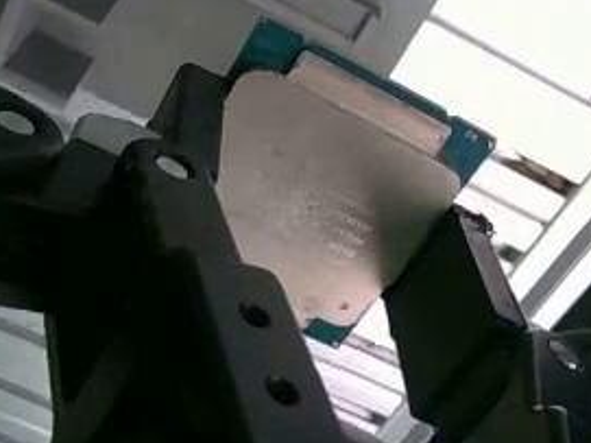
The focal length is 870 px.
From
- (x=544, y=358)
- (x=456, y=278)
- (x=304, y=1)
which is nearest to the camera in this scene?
(x=544, y=358)

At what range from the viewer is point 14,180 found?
0.098 metres

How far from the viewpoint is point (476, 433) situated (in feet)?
0.381

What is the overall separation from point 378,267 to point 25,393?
35.1 centimetres

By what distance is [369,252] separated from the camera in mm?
152

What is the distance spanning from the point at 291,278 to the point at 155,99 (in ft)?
0.717

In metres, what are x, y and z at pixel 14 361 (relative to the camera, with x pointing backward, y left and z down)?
(-0.443, 0.146, 0.073)

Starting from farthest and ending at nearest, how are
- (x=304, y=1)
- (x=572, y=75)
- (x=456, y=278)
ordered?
(x=572, y=75), (x=304, y=1), (x=456, y=278)

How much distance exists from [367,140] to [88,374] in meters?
0.063

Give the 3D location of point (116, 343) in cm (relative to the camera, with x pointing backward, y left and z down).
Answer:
(-9.4, 2.0, 1.3)

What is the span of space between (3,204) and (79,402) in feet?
0.080

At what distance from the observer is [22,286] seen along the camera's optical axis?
10.3 cm

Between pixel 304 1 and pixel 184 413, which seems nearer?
pixel 184 413

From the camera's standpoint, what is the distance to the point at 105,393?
0.303 feet

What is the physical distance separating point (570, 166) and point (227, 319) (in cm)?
31.7

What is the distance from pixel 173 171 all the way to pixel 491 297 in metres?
0.053

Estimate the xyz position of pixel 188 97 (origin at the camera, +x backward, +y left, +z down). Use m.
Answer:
(-0.131, 0.016, -0.019)

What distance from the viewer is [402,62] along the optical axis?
349 mm

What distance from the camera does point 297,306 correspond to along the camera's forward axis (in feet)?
0.518

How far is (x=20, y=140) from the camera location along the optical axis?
10.0 centimetres

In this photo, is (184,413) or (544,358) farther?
(544,358)

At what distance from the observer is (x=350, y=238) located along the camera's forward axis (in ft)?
0.493

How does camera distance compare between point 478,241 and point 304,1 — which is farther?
point 304,1
